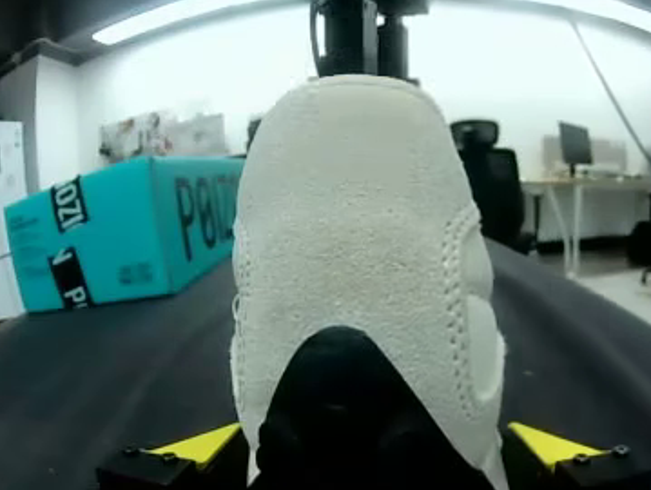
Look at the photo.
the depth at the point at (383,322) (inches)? The point at (383,322) sits about 3.1 inches away.
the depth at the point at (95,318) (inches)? The point at (95,318) sits about 14.3 inches away.
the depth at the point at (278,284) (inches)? The point at (278,284) sits about 3.4 inches away.
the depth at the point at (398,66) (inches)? The point at (398,66) sits about 7.7 inches away.
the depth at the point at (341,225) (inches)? The point at (341,225) sits about 3.3 inches away.
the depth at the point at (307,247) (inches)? The point at (307,247) sits about 3.3 inches away.
